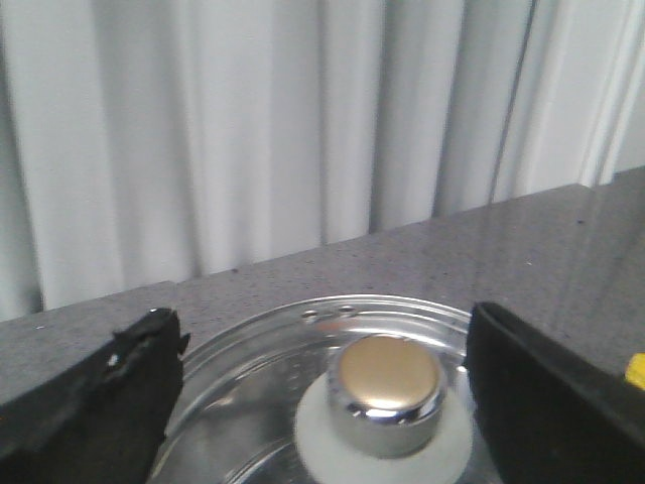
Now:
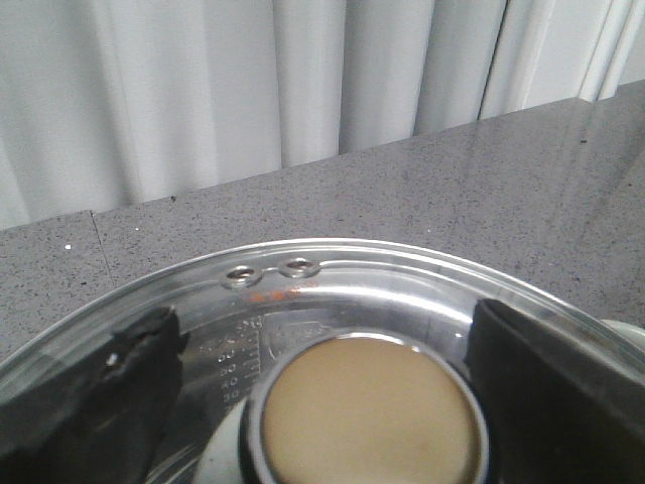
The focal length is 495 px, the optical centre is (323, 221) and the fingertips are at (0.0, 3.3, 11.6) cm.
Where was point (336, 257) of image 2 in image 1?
[368, 308]
